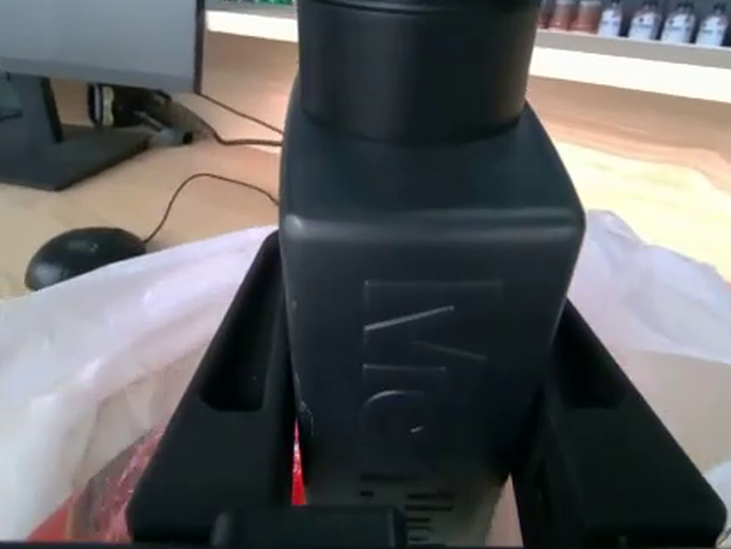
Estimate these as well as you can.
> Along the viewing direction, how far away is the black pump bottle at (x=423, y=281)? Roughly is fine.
About 0.07 m.
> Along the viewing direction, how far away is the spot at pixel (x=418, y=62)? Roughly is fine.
About 0.07 m.
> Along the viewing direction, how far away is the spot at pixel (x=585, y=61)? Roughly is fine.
About 0.37 m.
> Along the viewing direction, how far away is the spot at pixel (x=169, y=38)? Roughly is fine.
About 0.54 m.
